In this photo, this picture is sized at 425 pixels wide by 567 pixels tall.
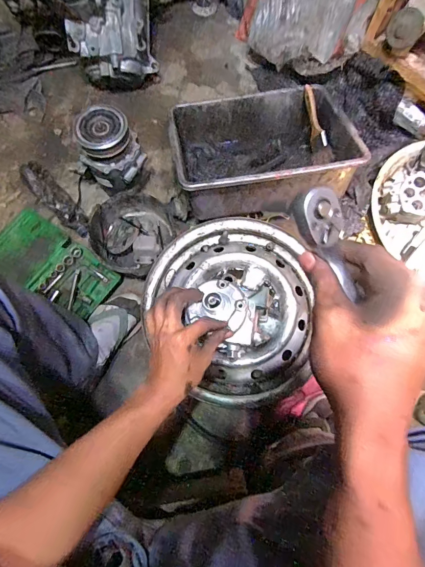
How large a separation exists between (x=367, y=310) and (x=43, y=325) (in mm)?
493

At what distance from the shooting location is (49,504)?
324 millimetres

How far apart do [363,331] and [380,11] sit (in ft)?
2.991

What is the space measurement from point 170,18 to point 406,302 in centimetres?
117.2

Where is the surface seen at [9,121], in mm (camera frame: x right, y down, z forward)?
(-538, -429, 901)

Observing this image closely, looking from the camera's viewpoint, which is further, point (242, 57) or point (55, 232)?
point (242, 57)

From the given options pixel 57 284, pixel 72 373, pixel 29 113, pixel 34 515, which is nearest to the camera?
pixel 34 515

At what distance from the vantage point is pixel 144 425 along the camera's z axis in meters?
0.407

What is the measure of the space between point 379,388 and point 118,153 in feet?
2.348

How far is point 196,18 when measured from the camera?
40.25 inches

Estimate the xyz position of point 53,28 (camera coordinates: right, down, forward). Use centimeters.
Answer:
(-41.9, -67.3, 89.6)

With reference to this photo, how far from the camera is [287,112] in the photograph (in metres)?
0.859

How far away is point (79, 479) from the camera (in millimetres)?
348

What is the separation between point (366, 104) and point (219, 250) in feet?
1.795

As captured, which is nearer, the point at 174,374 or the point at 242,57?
the point at 174,374

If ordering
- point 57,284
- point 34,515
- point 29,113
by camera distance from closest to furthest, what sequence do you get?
point 34,515, point 57,284, point 29,113

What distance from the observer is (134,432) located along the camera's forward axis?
399 millimetres

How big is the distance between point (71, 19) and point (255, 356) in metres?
0.889

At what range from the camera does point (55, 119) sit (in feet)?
3.045

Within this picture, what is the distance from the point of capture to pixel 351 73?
0.841m

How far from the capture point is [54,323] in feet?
1.887

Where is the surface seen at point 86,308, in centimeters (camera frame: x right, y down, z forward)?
(-28.1, 5.5, 75.8)
